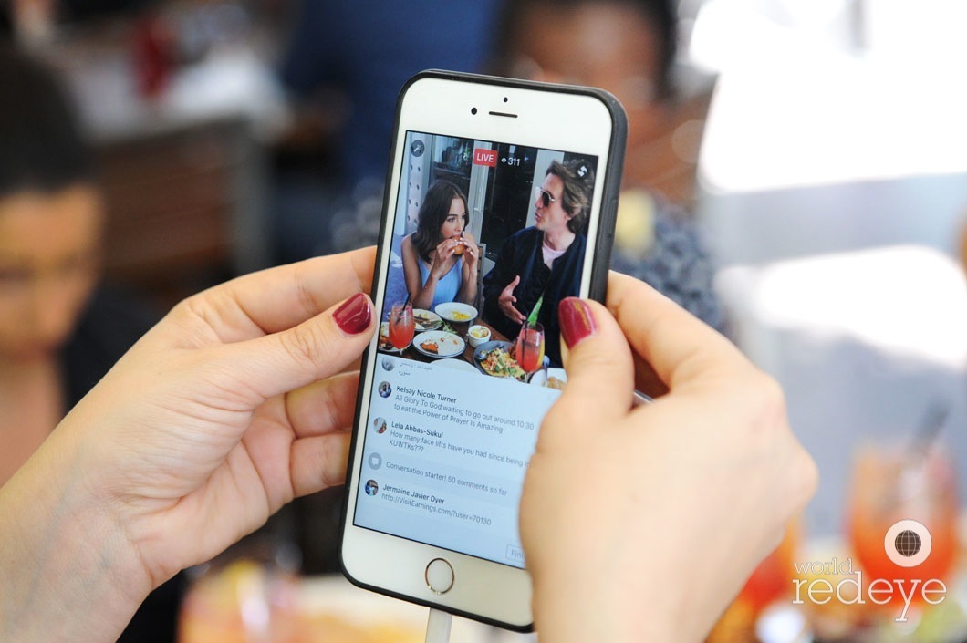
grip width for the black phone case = 65 mm
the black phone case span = 150 mm
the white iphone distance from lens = 389 mm
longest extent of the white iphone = 153 mm
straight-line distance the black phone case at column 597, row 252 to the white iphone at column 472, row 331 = 44 mm
